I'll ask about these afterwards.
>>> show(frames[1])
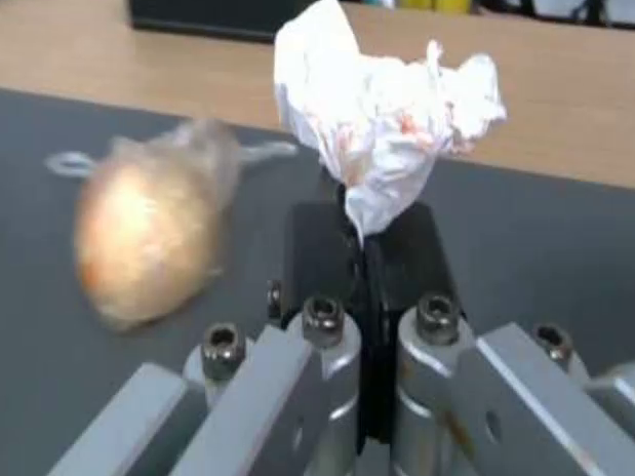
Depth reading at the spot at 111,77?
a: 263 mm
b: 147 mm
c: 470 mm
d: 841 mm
c: 470 mm
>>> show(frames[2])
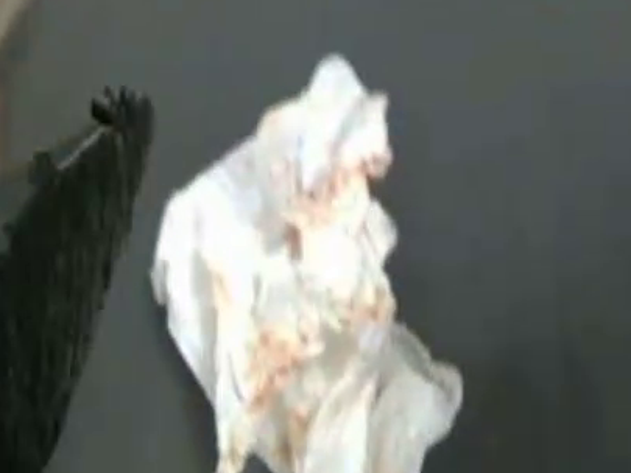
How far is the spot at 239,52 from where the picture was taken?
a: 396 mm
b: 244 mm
b: 244 mm
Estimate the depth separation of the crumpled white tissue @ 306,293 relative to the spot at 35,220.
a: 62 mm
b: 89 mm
a: 62 mm
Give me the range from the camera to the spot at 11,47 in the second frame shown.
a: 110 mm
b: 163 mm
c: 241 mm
c: 241 mm
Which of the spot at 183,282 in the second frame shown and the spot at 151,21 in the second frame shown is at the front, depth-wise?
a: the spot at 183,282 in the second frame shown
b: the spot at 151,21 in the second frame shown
a: the spot at 183,282 in the second frame shown
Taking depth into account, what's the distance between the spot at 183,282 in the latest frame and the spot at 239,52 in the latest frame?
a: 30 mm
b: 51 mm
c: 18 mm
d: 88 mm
d: 88 mm
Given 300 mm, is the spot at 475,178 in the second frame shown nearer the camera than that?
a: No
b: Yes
b: Yes
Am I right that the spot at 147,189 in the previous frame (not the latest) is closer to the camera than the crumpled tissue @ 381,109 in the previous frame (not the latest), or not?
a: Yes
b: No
b: No
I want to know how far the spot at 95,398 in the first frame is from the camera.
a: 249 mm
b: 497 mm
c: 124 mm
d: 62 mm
a: 249 mm
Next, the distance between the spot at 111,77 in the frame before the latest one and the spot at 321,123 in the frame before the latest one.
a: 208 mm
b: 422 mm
b: 422 mm
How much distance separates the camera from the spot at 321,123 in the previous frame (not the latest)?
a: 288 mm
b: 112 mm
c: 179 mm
b: 112 mm
